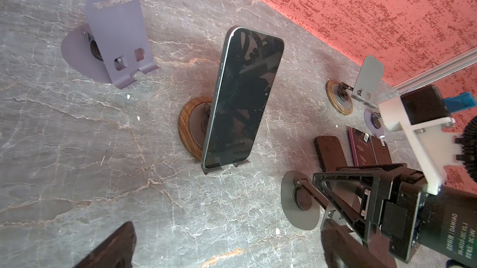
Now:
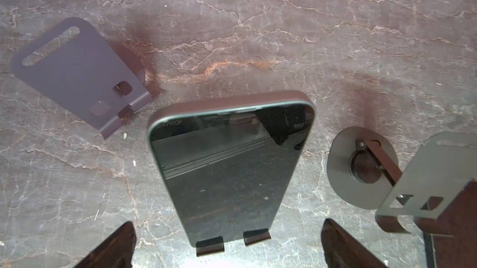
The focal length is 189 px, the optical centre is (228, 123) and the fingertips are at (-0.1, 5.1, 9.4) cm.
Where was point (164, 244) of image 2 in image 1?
[170, 182]
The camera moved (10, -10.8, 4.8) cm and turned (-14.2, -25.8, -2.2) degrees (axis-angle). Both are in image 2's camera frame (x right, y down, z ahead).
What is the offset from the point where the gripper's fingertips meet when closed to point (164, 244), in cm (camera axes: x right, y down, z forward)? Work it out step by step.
Match in image 1: (170, 182)
Lens distortion: small
Without the rotation = (170, 182) rotated by (14.2, 25.8, 2.2) degrees = (257, 131)
Parallax in y = 131 - 244 = -113 px
Pixels from centre = 131 - 123 = 8 px
Depth = (focal length * move down - pixels from centre * move ahead) / parallax = (189 * (-10.8) - 8 * 4.8) / (-113) = (-2041.2 - 38.4) / (-113) = -2079.6 / (-113) = 18.4 cm
Right of the camera ≈ -6.3 cm
Down from the camera ≈ 11.1 cm
Offset = (right, down, depth) - fingertips = (-6.3, 11.1, 18.4) - (-0.1, 5.1, 9.4) = (-6.2, 6.0, 9.0) cm
If I closed now, would that point be between the fingertips? no
